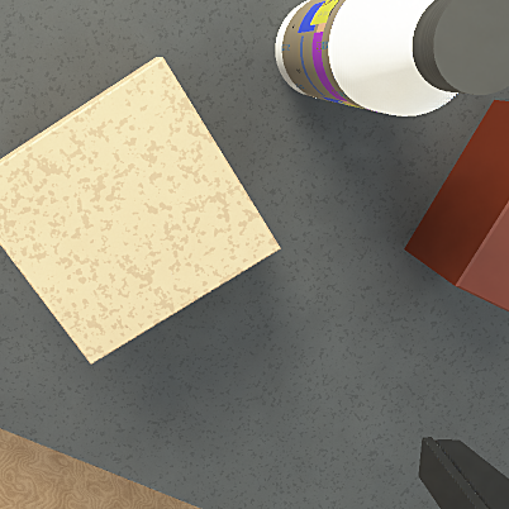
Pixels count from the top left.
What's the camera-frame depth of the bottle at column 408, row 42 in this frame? 179 mm
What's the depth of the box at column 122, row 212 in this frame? 237 mm
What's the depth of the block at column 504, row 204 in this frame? 273 mm
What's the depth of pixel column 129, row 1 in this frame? 294 mm
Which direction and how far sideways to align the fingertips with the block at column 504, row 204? Right 156 mm
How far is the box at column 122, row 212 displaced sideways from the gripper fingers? Left 20 mm
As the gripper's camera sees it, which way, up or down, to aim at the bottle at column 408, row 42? Up
